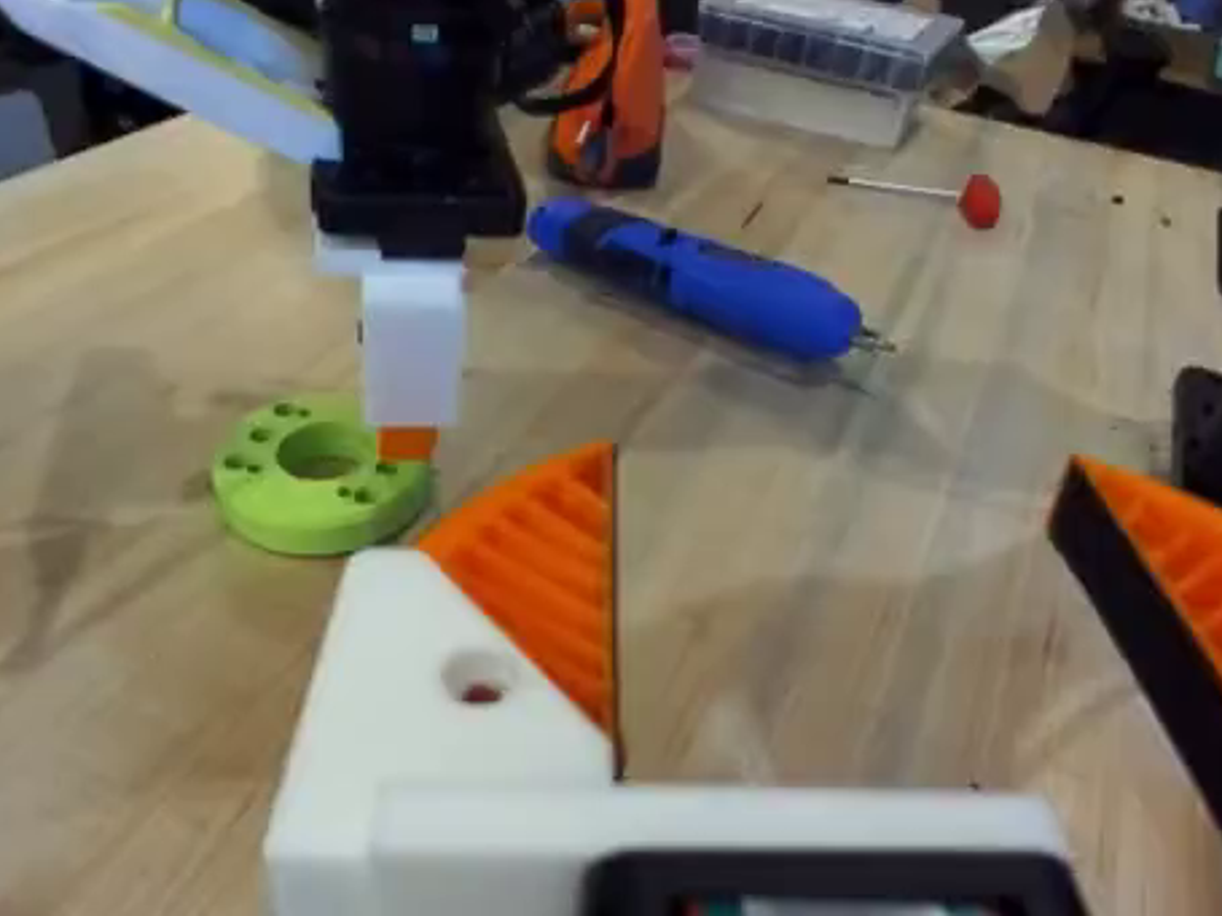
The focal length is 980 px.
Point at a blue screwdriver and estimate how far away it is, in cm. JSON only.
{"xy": [777, 307], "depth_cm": 51.4}
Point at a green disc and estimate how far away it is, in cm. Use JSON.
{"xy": [318, 500], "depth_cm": 38.4}
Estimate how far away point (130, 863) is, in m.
0.284
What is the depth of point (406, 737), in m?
0.123
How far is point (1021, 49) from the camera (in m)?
1.430
